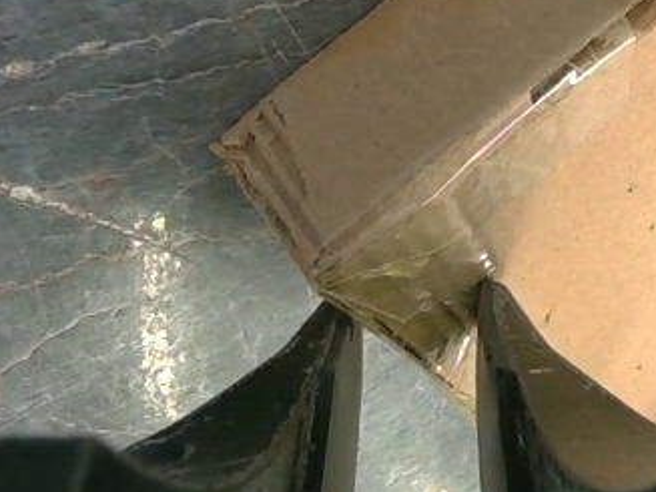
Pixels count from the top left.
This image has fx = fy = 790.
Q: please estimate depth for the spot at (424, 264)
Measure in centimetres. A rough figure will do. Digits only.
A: 12
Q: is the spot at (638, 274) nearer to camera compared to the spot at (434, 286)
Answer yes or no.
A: No
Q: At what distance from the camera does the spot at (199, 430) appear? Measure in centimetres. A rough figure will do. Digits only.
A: 8
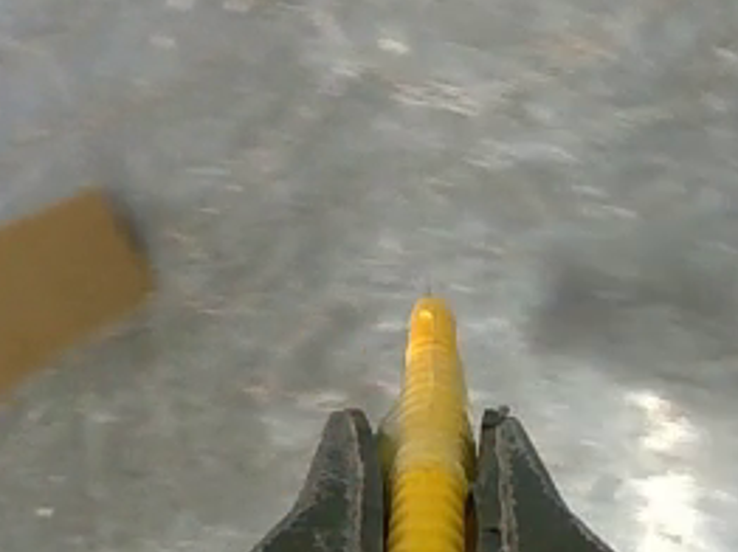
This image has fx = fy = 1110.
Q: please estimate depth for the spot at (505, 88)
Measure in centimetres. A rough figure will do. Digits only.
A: 23
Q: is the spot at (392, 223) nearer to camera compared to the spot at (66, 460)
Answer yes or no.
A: Yes
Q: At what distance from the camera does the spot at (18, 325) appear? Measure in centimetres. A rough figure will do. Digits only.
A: 25
